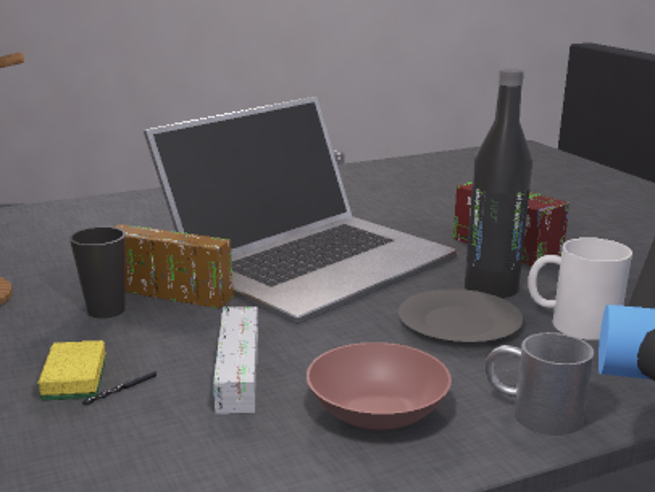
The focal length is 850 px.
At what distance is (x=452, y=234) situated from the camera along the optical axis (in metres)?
1.42

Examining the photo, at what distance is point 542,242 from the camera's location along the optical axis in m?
1.27

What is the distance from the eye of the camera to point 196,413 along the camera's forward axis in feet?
2.93

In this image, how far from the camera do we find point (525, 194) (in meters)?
1.14

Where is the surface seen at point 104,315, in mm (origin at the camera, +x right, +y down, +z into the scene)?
(-295, 92, 1109)

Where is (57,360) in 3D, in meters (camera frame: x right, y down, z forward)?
(-0.307, 0.130, 0.949)

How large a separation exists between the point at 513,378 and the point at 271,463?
0.32m

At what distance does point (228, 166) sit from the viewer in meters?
1.31

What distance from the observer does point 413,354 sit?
0.94 metres

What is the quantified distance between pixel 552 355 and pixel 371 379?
0.20m

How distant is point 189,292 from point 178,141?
0.811 feet

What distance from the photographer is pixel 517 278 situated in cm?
117.9

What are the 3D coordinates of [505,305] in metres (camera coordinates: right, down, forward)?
(0.235, 0.079, 1.123)

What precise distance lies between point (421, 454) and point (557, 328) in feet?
1.13

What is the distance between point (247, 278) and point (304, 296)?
0.337ft

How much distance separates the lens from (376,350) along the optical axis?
0.95 m

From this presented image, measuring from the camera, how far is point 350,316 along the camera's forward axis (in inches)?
44.04
